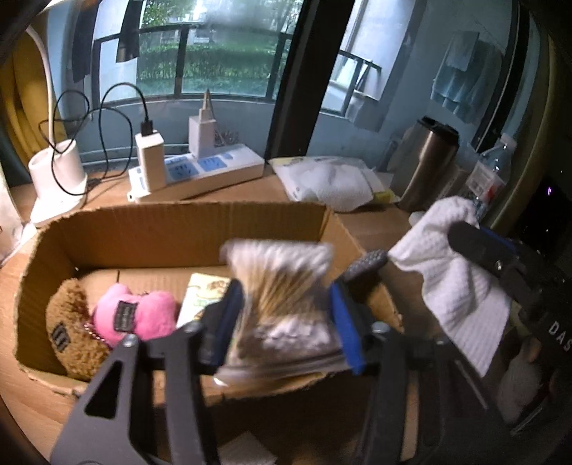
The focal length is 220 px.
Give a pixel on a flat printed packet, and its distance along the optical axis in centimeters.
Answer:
(204, 297), 14.5 centimeters

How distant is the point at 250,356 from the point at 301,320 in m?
0.031

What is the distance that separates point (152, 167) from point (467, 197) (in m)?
0.444

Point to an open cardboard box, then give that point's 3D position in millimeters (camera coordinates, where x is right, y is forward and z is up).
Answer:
(172, 229), at (-88, 157, 1)

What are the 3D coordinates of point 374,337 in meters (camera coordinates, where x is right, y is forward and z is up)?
(0.034, 0.071, -0.040)

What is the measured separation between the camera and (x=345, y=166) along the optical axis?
0.320m

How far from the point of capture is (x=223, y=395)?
74 millimetres

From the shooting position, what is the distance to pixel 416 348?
0.063 meters

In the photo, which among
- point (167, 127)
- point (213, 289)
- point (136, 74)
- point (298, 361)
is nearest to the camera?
point (298, 361)

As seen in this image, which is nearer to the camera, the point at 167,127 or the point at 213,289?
the point at 213,289

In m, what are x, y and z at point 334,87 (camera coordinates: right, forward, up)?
(0.482, 1.754, 1.377)

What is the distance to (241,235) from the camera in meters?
0.181

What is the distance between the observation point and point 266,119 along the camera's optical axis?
0.426m

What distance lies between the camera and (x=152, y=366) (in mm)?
61

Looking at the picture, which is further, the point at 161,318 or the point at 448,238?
the point at 161,318

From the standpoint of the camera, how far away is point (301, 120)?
377 mm

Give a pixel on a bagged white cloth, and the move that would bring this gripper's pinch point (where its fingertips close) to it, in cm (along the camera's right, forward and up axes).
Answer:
[333,182], offset (6.7, 15.9, 10.0)

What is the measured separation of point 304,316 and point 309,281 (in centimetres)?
1.9

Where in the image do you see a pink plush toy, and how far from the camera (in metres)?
[136, 318], 0.113 metres

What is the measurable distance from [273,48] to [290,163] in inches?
9.55

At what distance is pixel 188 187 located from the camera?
0.245 metres

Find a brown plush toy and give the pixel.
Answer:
(72, 333)
